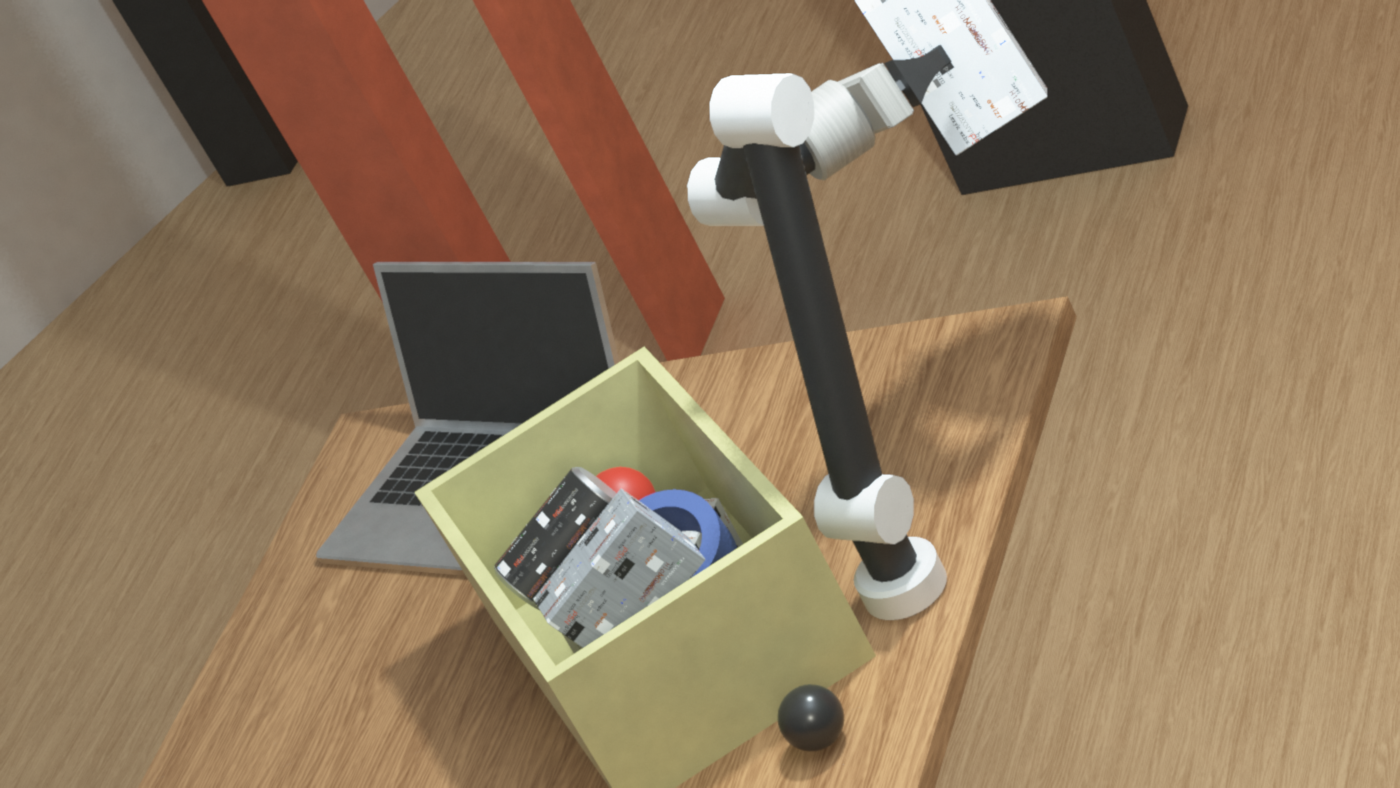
Query: What distance is the ball at pixel (810, 717) from the camera at? Reply in plain English.
Result: It's 2.68 m away.
Query: How far away does the can at pixel (552, 533) sit from the point where this was shot? Reply in plain English.
Result: It's roughly 2.81 m from the lens.
Query: What's the distance to the point at (635, 478) from the camera position? Reply in plain English.
Result: 2.89 m or so.
Query: Depth of the box at pixel (616, 571) from the viewer? Reply in plain English.
Result: Estimated at 2.72 m.
Query: Can you estimate how far the ball at pixel (810, 717) is from the box at pixel (616, 571)? Reply in plain English.
Result: The distance is about 0.21 m.
Query: What distance is the point at (498, 253) from the camera at? Reply in plain English.
Result: Maybe 4.67 m.
Query: Along the viewing direction, how far away is the point at (754, 109)? Reply in plain English.
Result: Estimated at 2.61 m.
Query: Could you estimate how far the point at (495, 546) is from the camera? Reply in plain English.
Result: 3.02 m from the camera.
